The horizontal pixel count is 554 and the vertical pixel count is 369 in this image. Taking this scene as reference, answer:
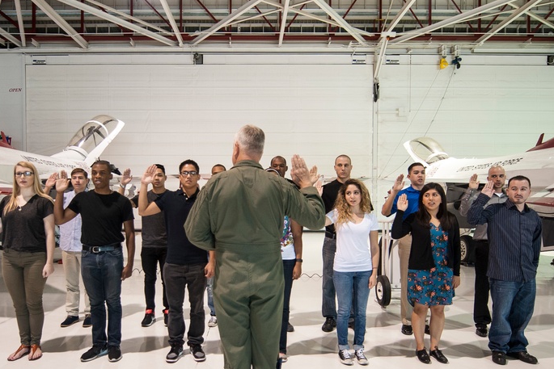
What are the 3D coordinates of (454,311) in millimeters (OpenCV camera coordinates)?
(2381, 1737, 5365)

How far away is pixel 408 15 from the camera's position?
14635 millimetres

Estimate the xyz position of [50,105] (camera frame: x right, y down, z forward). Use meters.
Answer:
(-8.45, -2.95, 13.79)

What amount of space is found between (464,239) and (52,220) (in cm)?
746

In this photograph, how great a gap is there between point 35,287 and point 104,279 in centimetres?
63

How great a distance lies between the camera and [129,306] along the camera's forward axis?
521cm

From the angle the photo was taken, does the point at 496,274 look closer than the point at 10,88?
Yes

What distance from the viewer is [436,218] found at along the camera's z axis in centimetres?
370

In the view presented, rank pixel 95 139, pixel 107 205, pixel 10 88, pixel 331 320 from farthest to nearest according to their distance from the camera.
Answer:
pixel 10 88, pixel 95 139, pixel 331 320, pixel 107 205

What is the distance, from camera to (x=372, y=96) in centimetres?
1505

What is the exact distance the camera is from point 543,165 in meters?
6.39

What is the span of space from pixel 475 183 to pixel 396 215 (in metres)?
0.75

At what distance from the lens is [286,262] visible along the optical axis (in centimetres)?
353

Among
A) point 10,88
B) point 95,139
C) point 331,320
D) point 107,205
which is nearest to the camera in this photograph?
point 107,205

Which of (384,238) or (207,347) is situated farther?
(384,238)

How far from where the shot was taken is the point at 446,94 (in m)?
15.2

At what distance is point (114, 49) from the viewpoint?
14.1 m

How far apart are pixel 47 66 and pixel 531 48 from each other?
17.8 metres

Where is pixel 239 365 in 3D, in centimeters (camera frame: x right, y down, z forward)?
(-22, 104, 212)

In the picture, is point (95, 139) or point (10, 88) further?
point (10, 88)

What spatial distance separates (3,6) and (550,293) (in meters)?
17.7

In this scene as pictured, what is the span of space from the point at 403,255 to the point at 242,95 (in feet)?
37.0

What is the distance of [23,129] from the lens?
13.6 meters
